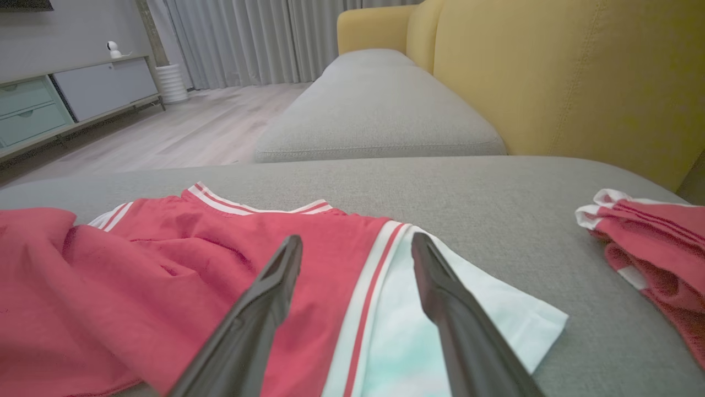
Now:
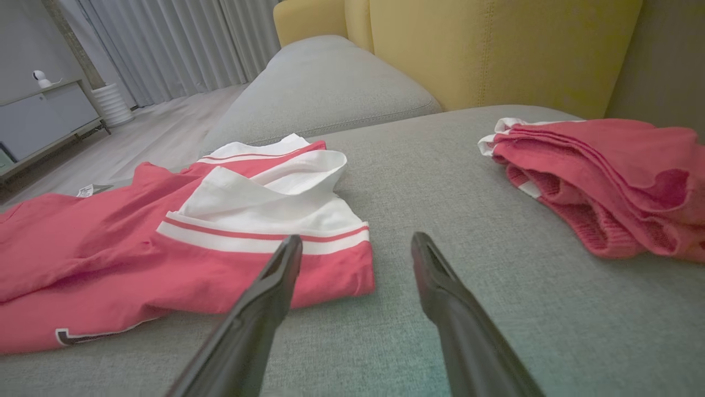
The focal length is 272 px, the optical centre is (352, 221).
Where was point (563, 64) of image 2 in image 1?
[648, 125]
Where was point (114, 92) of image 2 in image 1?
[175, 72]
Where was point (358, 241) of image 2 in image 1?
hidden
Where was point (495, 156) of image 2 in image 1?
[596, 231]
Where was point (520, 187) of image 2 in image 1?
[619, 272]
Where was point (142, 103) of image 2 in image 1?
[199, 86]
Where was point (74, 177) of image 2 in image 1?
[125, 146]
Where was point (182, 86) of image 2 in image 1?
[238, 76]
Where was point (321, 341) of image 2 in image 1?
out of view
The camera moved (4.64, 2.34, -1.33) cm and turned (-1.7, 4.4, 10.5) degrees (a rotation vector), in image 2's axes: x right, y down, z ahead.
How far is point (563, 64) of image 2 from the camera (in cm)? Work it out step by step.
Same point in image 1: (648, 125)
Lens distortion: too large to triangulate
Depth by eye ~ 47.6 cm
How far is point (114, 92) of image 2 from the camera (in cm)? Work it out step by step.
Same point in image 1: (175, 72)
Lens distortion: too large to triangulate
Depth by eye ~ 252.6 cm
